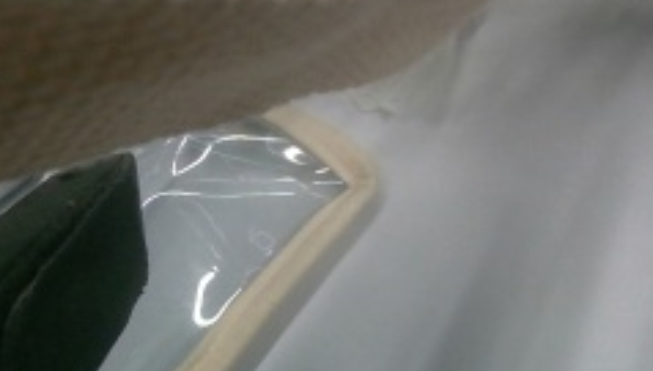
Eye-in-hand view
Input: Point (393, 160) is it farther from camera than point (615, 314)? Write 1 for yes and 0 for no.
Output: 1
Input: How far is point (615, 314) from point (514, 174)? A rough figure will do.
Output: Just about 0.05 m.
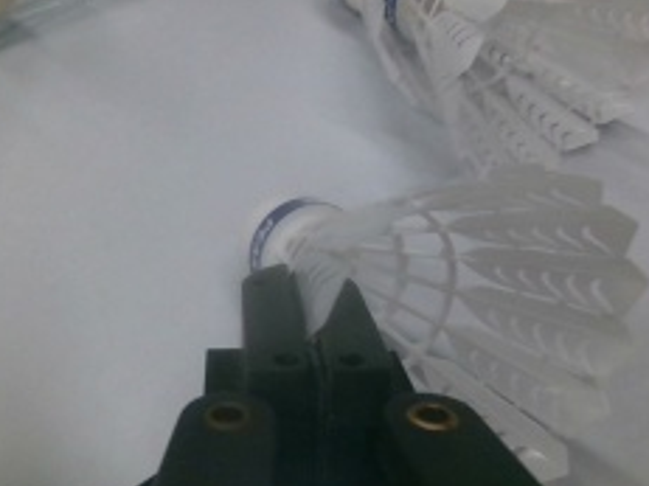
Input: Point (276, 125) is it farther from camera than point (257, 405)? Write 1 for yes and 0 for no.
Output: 1
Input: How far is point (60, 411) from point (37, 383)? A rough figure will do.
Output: Just about 0.01 m.
